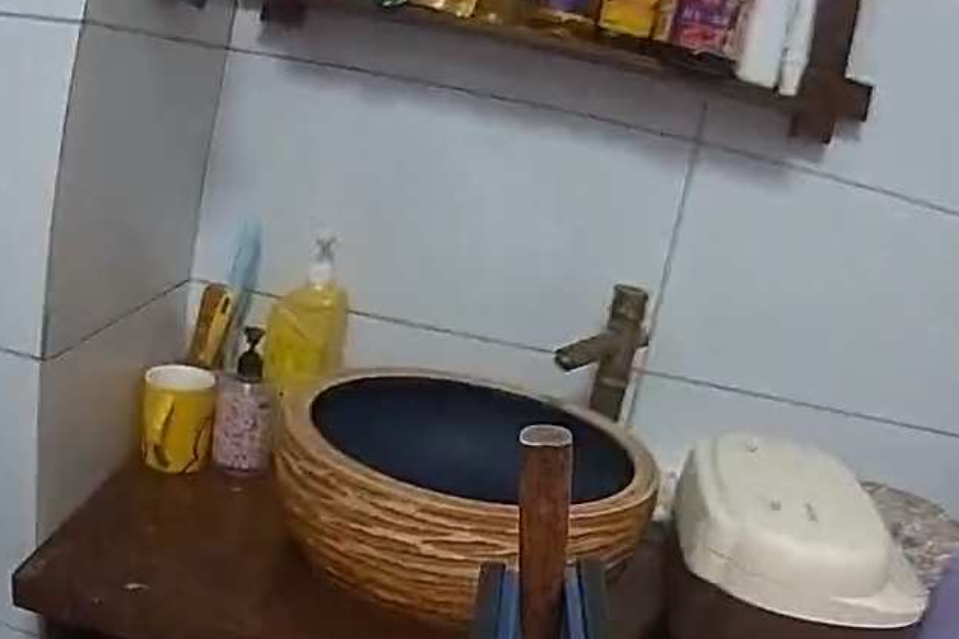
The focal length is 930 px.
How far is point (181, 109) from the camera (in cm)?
95.8
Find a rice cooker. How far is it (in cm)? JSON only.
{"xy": [796, 603], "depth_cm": 71.5}
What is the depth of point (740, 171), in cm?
111.9
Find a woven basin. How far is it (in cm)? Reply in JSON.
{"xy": [367, 480], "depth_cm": 76.2}
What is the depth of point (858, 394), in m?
1.196
